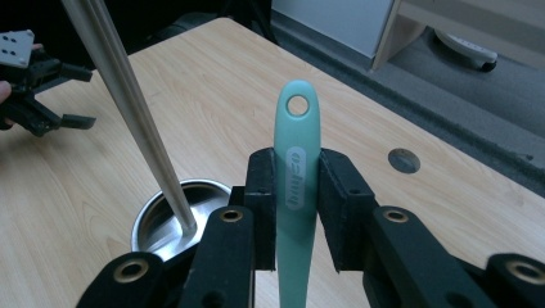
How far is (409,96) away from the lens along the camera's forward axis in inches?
58.82

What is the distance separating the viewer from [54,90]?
51.5 cm

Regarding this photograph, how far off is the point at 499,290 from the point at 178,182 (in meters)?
0.26

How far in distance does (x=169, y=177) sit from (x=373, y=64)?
1571 millimetres

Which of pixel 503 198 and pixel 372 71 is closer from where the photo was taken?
pixel 503 198

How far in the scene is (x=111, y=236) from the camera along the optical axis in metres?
0.35

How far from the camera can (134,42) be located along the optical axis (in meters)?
1.53

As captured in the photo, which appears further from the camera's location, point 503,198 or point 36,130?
point 503,198

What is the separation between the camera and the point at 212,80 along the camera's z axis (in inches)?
21.51

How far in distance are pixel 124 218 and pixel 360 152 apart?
0.35 metres

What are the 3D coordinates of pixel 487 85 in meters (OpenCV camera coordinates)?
(1.229, -0.390, 1.578)

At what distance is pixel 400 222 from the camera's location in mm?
67

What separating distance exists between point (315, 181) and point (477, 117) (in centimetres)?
167.3

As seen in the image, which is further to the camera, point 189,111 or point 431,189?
point 189,111

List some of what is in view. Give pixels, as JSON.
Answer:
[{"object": "spatula handle", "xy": [296, 116]}]

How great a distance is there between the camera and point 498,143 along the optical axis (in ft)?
4.27

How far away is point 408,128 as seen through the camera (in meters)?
0.48

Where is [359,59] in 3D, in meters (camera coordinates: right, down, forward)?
(0.504, -0.544, 1.610)
